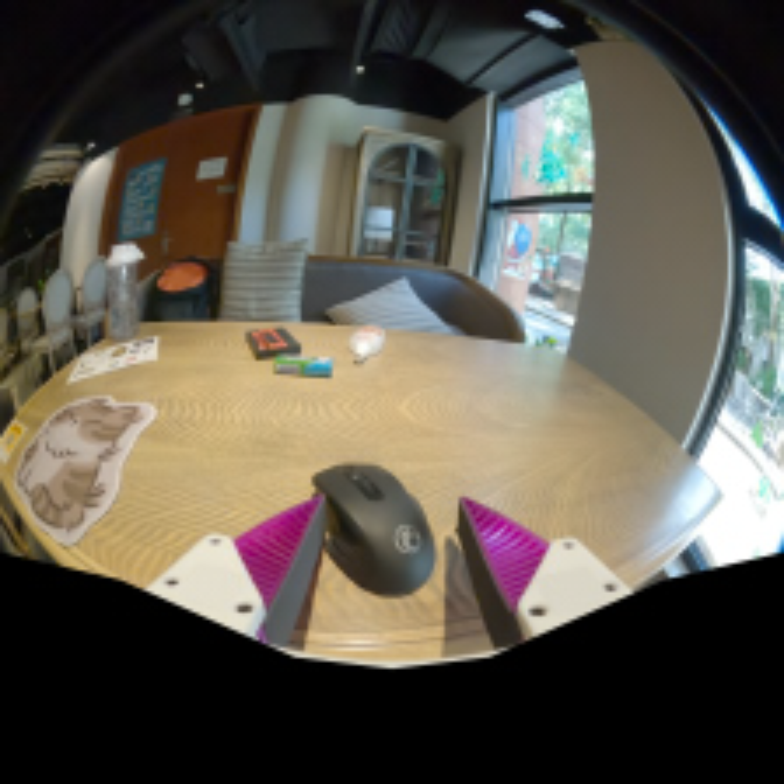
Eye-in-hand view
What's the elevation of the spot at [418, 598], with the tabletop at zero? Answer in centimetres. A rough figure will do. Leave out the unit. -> 0
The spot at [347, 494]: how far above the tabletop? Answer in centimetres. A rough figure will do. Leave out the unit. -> 4
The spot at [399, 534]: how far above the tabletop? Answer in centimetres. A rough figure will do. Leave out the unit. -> 3
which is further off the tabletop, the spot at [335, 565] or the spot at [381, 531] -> spot at [381, 531]
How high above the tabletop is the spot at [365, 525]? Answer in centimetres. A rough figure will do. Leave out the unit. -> 4
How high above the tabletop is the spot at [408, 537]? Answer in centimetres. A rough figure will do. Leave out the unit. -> 3
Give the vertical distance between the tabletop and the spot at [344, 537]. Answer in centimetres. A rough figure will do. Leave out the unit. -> 2
